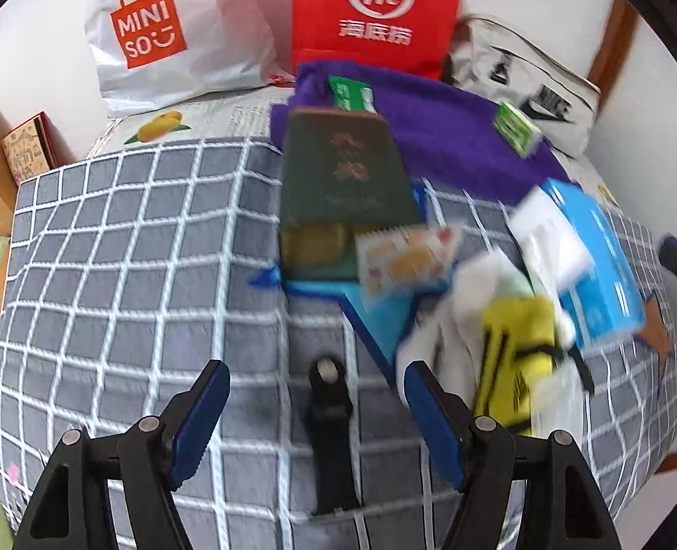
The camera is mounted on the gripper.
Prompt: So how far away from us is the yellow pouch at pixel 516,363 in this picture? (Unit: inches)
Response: 5.5 in

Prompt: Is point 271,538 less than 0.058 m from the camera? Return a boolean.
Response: False

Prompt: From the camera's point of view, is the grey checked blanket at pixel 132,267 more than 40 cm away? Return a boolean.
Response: False

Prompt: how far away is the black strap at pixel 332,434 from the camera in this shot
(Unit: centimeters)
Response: 14.3 cm

